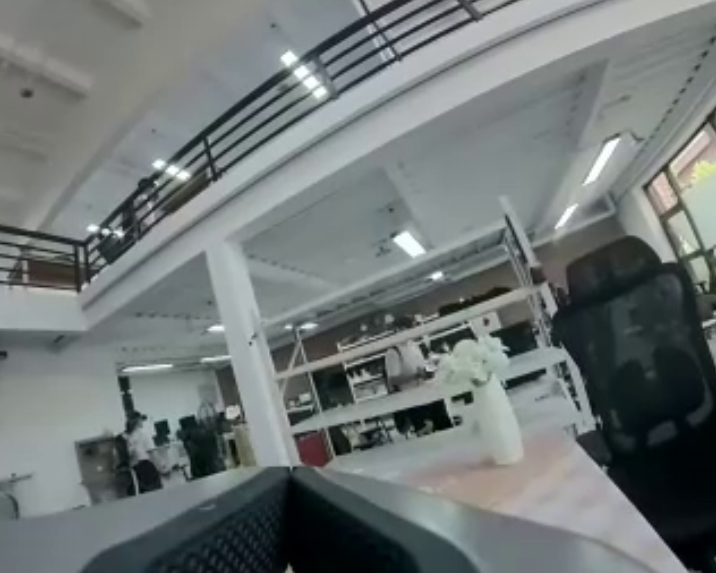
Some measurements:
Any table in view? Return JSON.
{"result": true}
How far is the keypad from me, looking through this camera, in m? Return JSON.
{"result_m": null}
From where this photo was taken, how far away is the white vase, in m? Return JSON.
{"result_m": 0.66}
